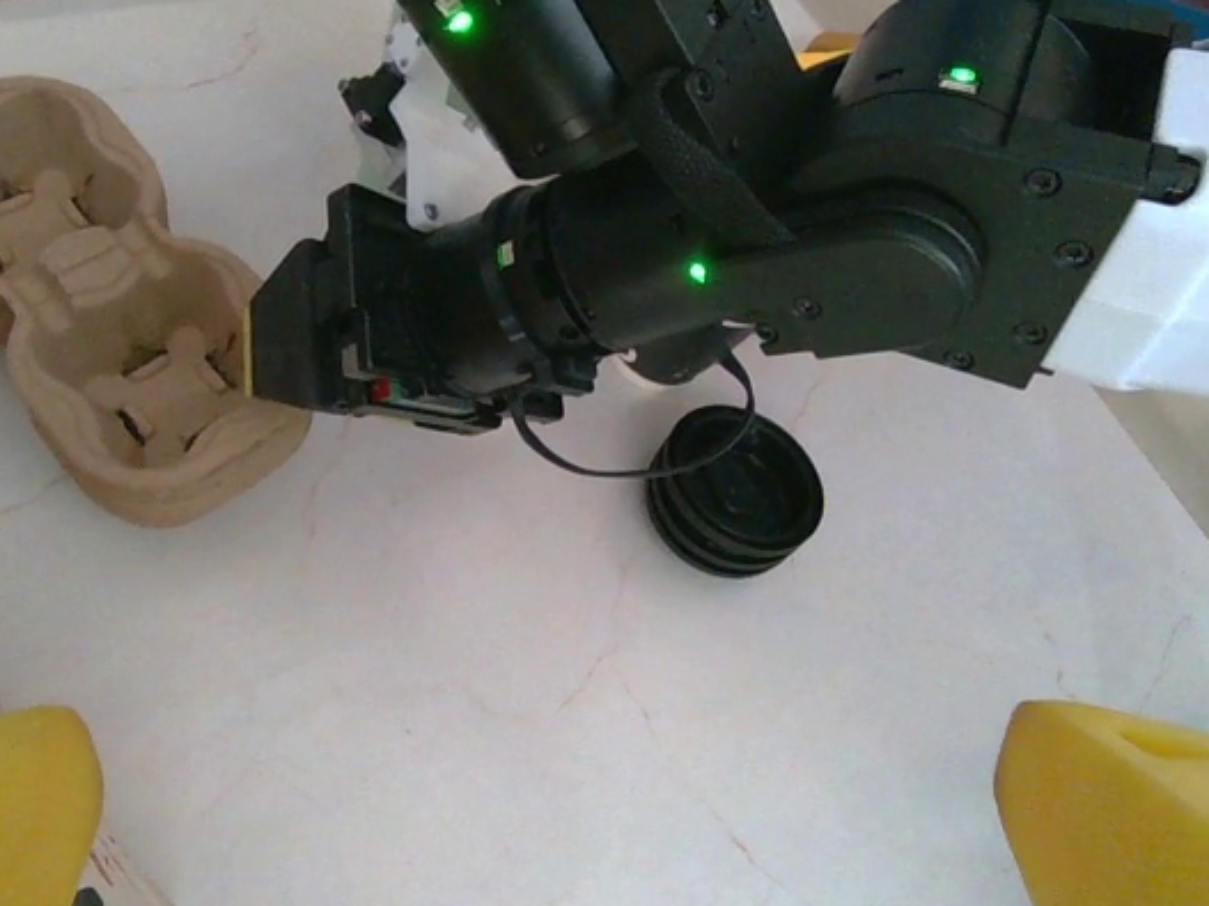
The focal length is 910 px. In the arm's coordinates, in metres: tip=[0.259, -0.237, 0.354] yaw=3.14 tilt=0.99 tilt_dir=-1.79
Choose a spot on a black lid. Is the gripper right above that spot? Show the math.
Black lid: at (737, 514)
Going straight down, the gripper lands at: (301, 877)
Offset right in the picture ≈ 0.203 m
Offset up in the picture ≈ 0.170 m
Picture right, in the arm's axes = (cos(yaw), sin(yaw)) = (cos(3.14), sin(3.14)) = (-1.000, 0.002)
Picture up, in the arm's axes = (-sin(yaw), cos(yaw)) = (-0.002, -1.000)
Move = offset right * picture right + offset up * picture up = 0.203 * (-1.000, 0.002) + 0.170 * (-0.002, -1.000) = (-0.203, -0.170) m
Target = tip + move = (0.259, -0.237) + (-0.203, -0.170) = (0.056, -0.407) m
Length of the move = sqrt((-0.203)^2 + (-0.170)^2) = 0.265 m
Lined up (within 0.02 m)? 0.265 >= 0.02, so no
